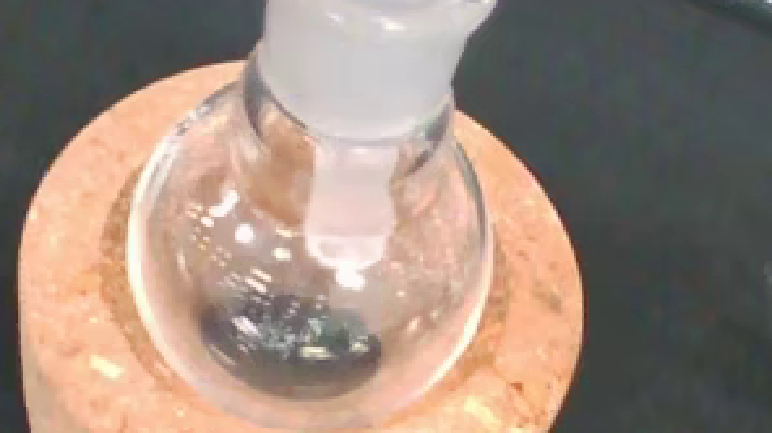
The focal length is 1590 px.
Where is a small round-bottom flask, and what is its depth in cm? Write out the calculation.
Pixel: (309, 238)
Edge pixels: (162, 142), (477, 187)
Span in the image = √((477 − 162)² + (187 − 142)²) = 318 px
Real span ≈ 4.2 cm
Depth = focal length × real span / span in the image = 1590 × 4.2 / 318 = 21.0 cm
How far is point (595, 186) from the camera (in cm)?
27.6
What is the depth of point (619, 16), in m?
0.302
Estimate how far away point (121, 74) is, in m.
0.271
